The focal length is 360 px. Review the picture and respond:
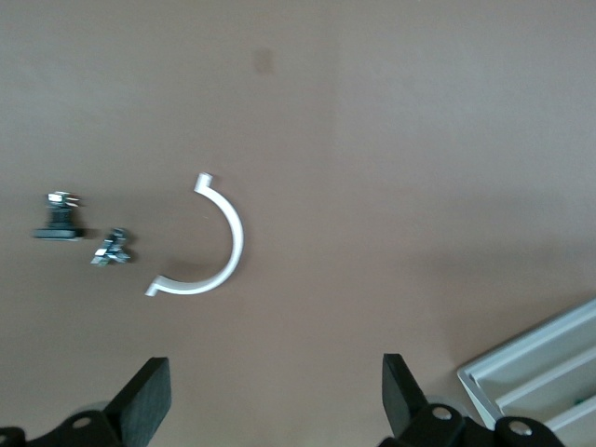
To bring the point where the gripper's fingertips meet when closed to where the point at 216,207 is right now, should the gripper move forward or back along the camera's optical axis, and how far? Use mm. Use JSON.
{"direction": "forward", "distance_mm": 352}

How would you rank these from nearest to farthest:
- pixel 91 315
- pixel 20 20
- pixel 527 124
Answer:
pixel 20 20 → pixel 527 124 → pixel 91 315

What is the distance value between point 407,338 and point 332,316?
13.1cm

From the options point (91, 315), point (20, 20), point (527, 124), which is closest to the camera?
point (20, 20)

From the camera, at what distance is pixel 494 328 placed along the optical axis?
0.59m

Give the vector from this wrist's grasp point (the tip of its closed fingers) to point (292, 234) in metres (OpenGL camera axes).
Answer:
(-0.001, 0.052, -0.368)

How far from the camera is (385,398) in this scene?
5.63 inches

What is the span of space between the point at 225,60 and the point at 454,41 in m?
0.31

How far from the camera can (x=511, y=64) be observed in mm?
489

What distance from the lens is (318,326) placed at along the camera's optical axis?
571mm

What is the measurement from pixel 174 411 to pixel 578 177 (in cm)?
73.3

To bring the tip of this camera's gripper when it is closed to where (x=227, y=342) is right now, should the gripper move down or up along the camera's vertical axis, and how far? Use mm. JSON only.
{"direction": "down", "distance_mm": 119}

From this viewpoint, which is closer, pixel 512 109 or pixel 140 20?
pixel 140 20

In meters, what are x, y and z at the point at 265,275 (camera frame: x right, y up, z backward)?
(-0.053, -0.072, -0.545)

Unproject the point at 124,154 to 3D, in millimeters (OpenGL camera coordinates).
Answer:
(-241, 100, -491)

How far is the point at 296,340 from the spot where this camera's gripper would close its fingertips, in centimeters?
42.7

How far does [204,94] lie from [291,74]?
11.8 cm

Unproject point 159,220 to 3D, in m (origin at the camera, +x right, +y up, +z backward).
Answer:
(-0.202, 0.010, -0.516)

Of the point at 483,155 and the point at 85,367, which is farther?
the point at 85,367

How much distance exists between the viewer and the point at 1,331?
54.2 centimetres

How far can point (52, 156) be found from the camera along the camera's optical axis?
1.595ft

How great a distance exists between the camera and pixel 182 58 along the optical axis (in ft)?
1.53

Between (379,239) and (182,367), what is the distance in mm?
370

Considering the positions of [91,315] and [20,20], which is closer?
[20,20]

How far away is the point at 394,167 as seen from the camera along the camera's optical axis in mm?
516

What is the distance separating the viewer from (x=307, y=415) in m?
0.61

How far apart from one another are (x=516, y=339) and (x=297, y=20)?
58.5cm
